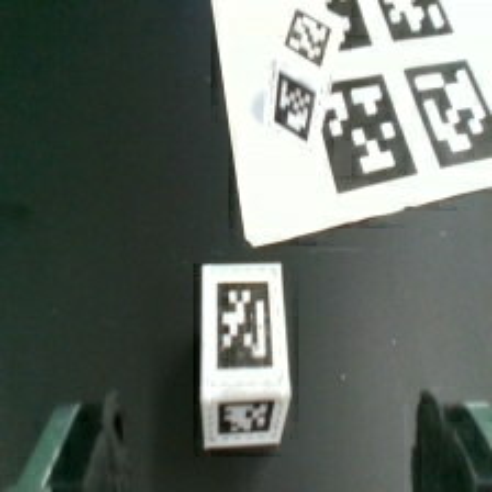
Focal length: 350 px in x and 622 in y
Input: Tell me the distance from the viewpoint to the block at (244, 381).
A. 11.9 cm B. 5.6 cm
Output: A.
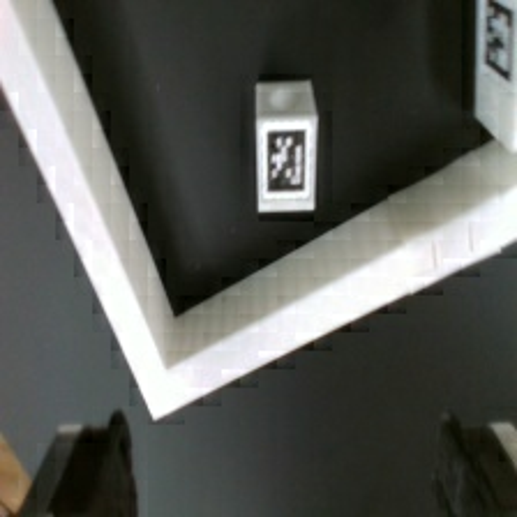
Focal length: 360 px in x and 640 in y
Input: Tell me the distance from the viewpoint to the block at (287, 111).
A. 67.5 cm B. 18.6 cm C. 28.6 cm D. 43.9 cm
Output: B.
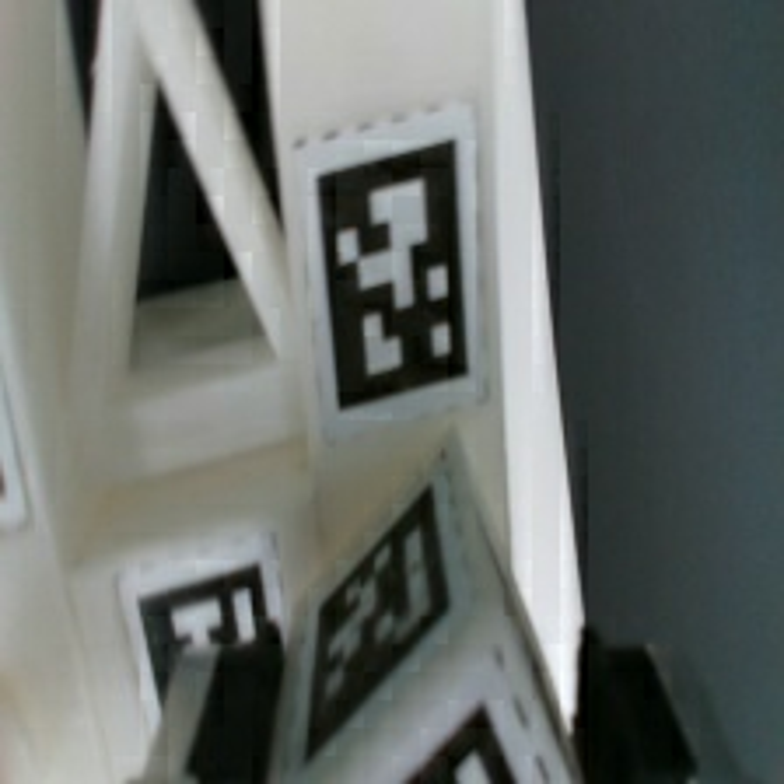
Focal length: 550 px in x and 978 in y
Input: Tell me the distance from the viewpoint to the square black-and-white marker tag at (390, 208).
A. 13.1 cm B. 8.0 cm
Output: B.
